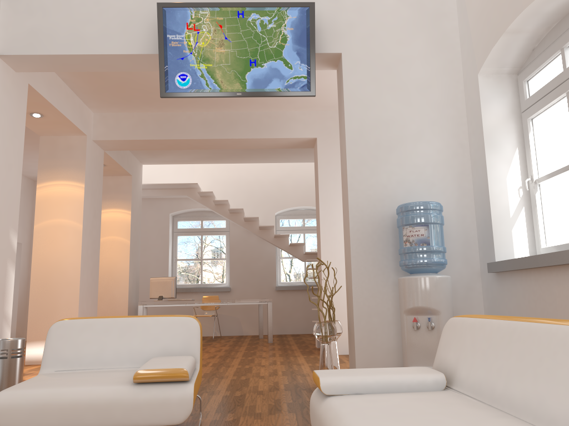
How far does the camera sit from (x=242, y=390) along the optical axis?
13.4 feet

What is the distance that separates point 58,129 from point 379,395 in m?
5.86

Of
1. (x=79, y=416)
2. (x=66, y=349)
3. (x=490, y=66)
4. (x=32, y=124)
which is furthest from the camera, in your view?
(x=32, y=124)

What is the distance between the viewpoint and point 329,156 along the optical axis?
22.8 feet

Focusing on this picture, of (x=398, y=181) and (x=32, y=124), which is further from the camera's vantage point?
(x=32, y=124)

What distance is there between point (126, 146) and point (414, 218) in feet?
15.7

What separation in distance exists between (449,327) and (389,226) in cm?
207

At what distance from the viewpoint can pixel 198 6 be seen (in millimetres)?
4324

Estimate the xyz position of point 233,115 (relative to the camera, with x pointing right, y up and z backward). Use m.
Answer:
(-0.72, 1.39, -7.01)

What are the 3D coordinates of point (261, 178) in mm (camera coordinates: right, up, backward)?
(-511, 770, -10922)

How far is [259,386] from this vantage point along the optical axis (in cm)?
429

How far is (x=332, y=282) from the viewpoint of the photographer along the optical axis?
21.8ft

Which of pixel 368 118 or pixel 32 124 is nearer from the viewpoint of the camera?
pixel 368 118

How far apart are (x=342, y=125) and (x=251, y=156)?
4.74 metres

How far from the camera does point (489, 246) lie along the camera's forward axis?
409 centimetres

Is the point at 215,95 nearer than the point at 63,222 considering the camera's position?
Yes

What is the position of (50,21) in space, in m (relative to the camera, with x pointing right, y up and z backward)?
(-2.16, 1.77, -4.55)

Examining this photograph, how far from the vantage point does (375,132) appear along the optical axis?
4455 mm

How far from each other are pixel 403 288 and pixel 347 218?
0.84 meters

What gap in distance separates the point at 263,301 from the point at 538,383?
23.6 ft

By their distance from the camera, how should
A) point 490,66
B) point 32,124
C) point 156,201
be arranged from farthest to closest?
point 156,201 → point 32,124 → point 490,66

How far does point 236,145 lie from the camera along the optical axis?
7.27m

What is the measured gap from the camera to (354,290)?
4207 mm
